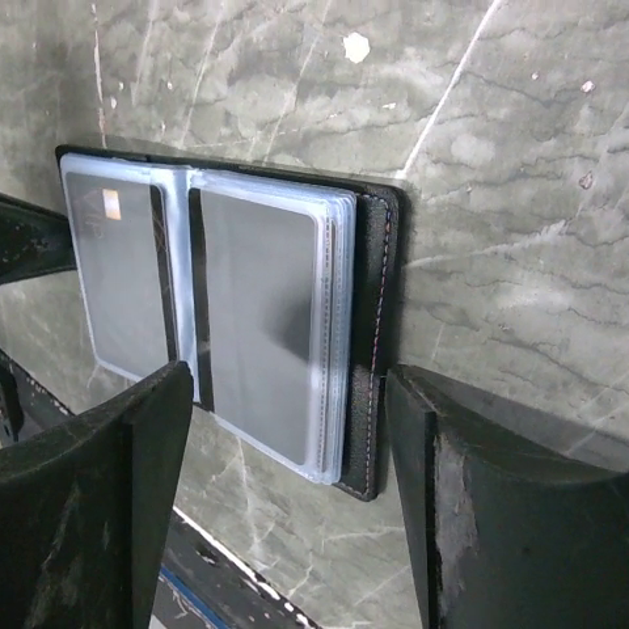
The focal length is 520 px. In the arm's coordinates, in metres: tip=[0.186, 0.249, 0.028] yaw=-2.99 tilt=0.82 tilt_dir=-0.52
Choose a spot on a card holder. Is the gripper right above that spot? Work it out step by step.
Card holder: pixel (218, 206)
Spot straight below the gripper: (312, 360)
Gap right in the picture ≈ -0.037 m
Gap up in the picture ≈ 0.041 m
Picture right, in the arm's axes = (cos(yaw), sin(yaw)) = (cos(-2.99), sin(-2.99)) = (-0.989, -0.151)
Picture up, in the arm's axes = (-sin(yaw), cos(yaw)) = (0.151, -0.989)
Move = gap right * picture right + gap up * picture up = -0.037 * (-0.989, -0.151) + 0.041 * (0.151, -0.989) = (0.043, -0.035) m
New position = tip + move = (0.186, 0.249) + (0.043, -0.035) = (0.229, 0.214) m
Distance to move = sqrt(0.043^2 + (-0.035)^2) = 0.055 m
Lined up (within 0.02 m)? 0.055 >= 0.02, so no
